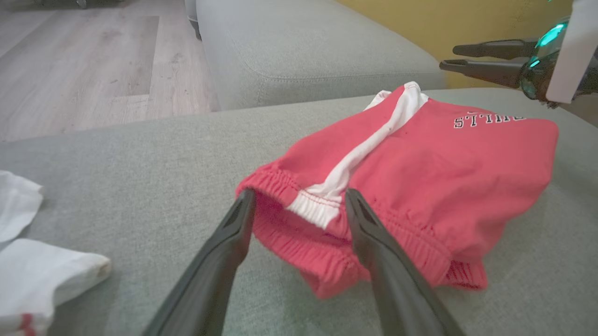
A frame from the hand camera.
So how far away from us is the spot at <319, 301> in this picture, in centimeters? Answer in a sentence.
The spot at <319, 301> has a depth from the camera of 13 cm.
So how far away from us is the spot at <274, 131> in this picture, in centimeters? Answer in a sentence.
The spot at <274, 131> has a depth from the camera of 24 cm.
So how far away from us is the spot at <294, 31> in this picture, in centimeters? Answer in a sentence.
The spot at <294, 31> has a depth from the camera of 53 cm.
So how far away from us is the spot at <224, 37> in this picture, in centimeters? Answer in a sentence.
The spot at <224, 37> has a depth from the camera of 57 cm.
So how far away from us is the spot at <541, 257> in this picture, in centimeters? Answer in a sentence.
The spot at <541, 257> has a depth from the camera of 16 cm.
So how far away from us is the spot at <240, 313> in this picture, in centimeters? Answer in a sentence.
The spot at <240, 313> has a depth from the camera of 12 cm.
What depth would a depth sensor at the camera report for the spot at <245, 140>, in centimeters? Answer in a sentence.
From where the picture was taken, the spot at <245, 140> is about 22 cm away.
